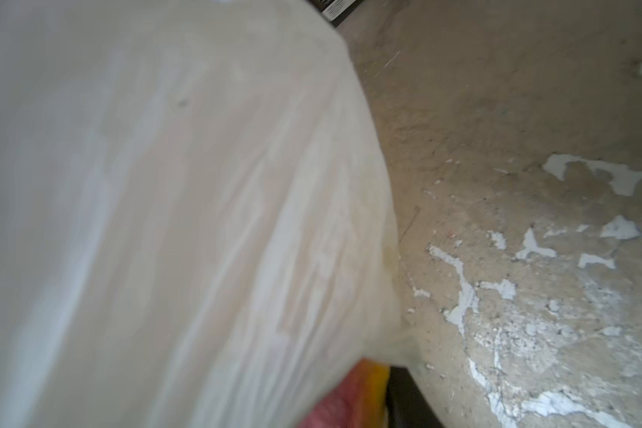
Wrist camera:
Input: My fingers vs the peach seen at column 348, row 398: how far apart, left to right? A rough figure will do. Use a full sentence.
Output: I need to move sideways to line up with the peach seen at column 348, row 398, and the move is 0.01 meters to the right.
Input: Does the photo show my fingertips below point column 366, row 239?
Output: Yes.
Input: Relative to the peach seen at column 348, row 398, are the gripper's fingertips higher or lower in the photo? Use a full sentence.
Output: In the photo, the gripper's fingertips appear higher than the peach seen at column 348, row 398.
